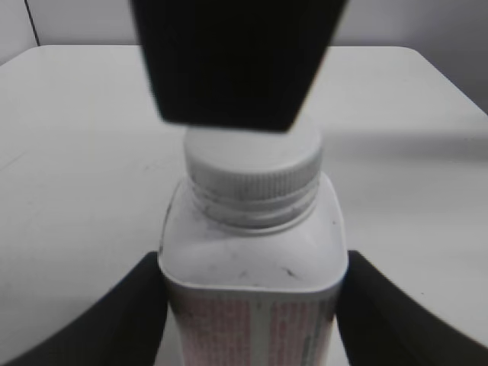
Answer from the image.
shift to point the gripper at the bottle located at [252, 324]:
0 mm to the right; 4 mm down
